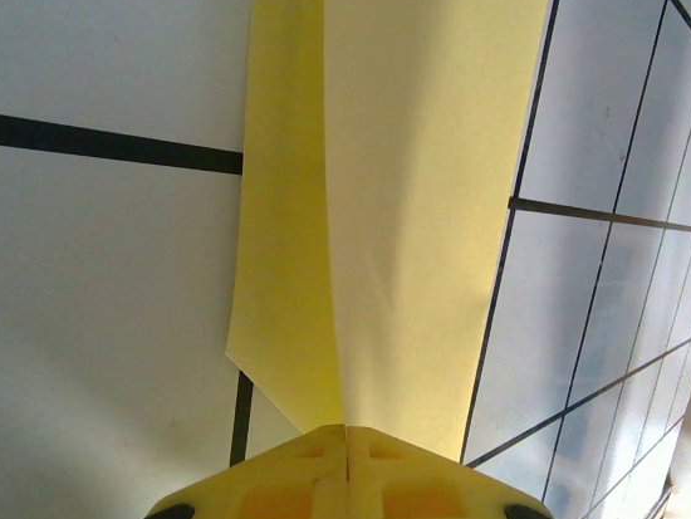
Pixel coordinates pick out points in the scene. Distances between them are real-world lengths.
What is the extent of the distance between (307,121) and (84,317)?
0.053 meters

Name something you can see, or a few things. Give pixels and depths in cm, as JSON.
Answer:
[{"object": "paper", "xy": [424, 179], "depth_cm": 12.9}]

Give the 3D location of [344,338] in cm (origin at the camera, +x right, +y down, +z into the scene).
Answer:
(0.0, 1.8, 11.4)

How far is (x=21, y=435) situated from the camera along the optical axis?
0.242 feet

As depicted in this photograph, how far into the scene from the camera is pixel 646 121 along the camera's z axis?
0.789 feet

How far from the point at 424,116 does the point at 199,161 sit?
62 millimetres

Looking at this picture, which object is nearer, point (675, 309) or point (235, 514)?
point (235, 514)

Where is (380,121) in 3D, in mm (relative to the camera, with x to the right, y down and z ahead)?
(8, -31, 113)

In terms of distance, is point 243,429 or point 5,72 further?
point 243,429

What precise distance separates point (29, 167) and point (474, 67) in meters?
0.109

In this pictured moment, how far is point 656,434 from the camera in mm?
458

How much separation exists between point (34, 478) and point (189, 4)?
0.259ft

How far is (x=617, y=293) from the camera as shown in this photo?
0.887 ft

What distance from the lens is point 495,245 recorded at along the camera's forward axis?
0.163 metres

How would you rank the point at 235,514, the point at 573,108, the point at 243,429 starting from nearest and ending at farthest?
the point at 235,514 < the point at 243,429 < the point at 573,108

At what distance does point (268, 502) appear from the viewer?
0.234 feet

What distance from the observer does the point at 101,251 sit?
0.251 feet

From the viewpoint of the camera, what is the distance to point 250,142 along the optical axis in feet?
0.297
